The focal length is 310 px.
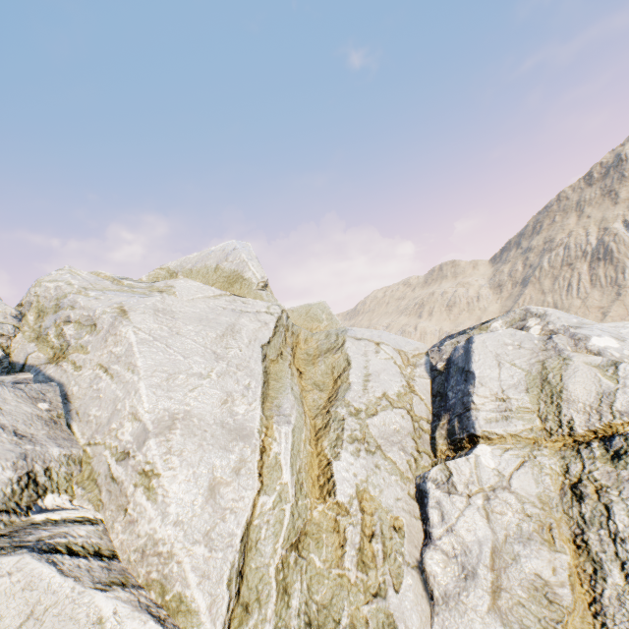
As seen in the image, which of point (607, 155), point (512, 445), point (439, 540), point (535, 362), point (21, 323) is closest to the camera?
point (439, 540)

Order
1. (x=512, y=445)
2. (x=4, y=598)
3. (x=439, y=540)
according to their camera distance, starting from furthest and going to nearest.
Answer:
(x=512, y=445) > (x=439, y=540) > (x=4, y=598)

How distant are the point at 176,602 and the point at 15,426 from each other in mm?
4099

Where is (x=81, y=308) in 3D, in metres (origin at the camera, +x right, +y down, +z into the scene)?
(-5.68, -0.16, 7.65)

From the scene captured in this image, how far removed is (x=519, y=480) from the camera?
5.92m

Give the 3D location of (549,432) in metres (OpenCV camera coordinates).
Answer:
(4.82, 2.43, 6.44)

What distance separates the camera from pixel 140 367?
6152 millimetres

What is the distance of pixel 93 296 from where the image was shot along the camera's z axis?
7945 mm

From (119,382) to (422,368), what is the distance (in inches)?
338

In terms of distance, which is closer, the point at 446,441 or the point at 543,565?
the point at 543,565

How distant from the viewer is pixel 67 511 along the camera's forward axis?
4746mm

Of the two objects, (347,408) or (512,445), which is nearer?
(512,445)

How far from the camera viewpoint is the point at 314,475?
6578mm

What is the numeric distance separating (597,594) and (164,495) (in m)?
6.45

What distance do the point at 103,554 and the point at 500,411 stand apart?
25.0 ft

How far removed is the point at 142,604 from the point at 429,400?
25.6 feet

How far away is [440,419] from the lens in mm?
8500

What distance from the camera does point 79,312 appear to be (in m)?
7.61

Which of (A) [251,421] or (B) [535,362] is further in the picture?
(B) [535,362]

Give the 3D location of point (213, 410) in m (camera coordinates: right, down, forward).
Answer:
(-1.95, 1.85, 6.08)

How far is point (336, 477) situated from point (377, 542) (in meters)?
1.27

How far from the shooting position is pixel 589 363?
6828 mm

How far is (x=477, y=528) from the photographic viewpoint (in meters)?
5.52
